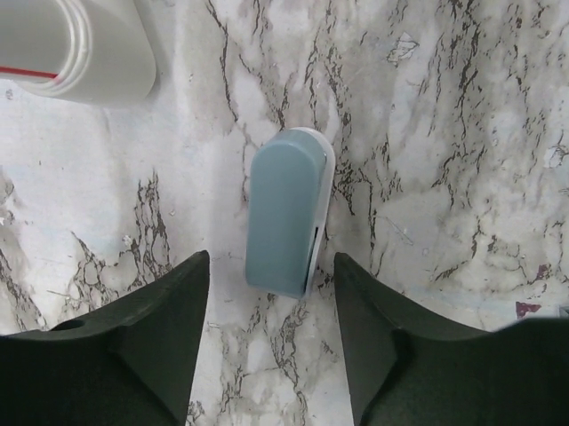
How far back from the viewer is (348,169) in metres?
0.144

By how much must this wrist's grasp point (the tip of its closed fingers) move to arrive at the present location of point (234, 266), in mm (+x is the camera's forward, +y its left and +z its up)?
(15, 18, -4)

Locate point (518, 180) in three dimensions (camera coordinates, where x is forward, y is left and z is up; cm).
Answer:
(13.2, -8.9, 1.4)

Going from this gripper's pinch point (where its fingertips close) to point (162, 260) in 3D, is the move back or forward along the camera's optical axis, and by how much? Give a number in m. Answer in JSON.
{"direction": "forward", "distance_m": 0.021}

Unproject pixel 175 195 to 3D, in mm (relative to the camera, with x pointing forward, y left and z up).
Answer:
(161, 52, 10)

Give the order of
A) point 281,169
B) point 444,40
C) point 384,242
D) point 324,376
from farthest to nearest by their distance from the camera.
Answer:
1. point 324,376
2. point 384,242
3. point 444,40
4. point 281,169

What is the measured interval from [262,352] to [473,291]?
101 millimetres

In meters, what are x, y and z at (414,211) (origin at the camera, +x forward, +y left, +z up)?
(0.142, -0.052, 0.002)

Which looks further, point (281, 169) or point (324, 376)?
point (324, 376)

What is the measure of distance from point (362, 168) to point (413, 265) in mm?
47

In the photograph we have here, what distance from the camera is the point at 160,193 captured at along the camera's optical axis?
0.532 feet

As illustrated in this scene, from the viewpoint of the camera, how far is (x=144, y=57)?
0.132 m

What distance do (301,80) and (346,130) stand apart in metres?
0.027

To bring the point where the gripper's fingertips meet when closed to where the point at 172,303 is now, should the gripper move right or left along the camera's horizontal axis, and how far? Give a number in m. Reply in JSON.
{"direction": "left", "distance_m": 0.026}

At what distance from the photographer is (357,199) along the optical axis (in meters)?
0.146

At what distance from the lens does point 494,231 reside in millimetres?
138

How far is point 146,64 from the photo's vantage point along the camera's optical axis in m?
0.134

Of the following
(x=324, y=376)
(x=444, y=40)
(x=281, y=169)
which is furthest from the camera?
(x=324, y=376)

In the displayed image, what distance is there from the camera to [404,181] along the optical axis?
14.0cm

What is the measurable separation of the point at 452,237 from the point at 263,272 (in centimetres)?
7.9

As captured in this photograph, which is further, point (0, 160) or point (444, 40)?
point (0, 160)

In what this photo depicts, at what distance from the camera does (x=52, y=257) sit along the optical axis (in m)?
0.183

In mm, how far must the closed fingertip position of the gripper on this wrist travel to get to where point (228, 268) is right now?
27

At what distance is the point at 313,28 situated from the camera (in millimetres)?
134

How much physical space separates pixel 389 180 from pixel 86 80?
4.44 inches

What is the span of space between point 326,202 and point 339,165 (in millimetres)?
17

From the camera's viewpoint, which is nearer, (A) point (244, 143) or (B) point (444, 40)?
(B) point (444, 40)
